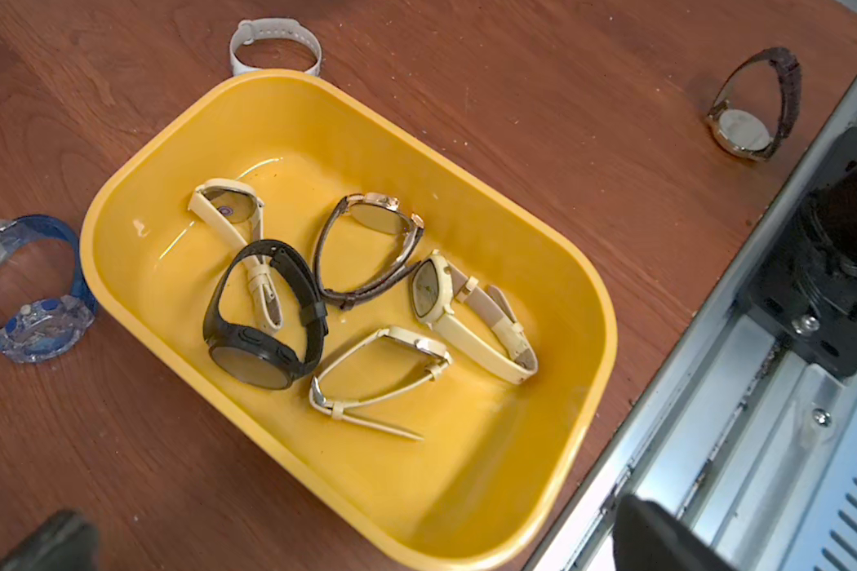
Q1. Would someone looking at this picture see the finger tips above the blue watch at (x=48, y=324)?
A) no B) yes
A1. A

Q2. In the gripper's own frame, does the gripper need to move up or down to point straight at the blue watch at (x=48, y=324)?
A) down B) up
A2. A

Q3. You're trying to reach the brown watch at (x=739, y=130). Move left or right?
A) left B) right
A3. B

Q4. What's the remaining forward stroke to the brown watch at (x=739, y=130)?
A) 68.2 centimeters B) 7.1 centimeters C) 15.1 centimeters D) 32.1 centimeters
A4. D

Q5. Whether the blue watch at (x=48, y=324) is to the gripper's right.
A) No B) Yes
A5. A

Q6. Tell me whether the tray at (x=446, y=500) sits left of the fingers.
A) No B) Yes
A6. A

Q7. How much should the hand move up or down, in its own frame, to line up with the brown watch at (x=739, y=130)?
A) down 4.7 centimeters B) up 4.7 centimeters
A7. A

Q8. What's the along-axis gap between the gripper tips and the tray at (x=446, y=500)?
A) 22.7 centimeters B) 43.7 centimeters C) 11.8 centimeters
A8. C

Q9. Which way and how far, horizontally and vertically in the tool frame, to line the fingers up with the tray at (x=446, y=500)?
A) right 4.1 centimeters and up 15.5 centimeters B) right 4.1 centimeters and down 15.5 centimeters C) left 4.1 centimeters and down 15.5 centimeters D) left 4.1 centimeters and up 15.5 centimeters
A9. B

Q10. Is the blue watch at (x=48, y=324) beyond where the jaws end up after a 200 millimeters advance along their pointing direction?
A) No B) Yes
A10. A

